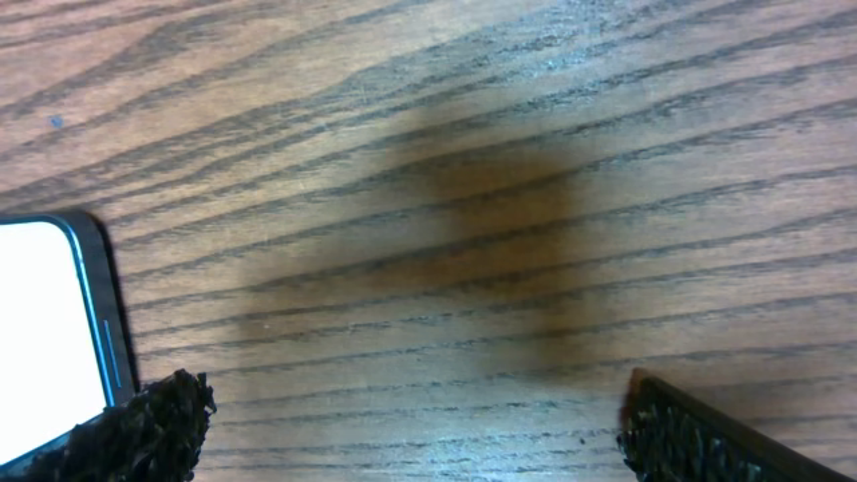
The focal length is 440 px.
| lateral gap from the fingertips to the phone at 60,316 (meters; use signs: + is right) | -0.092 |
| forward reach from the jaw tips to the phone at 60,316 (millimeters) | 18 |
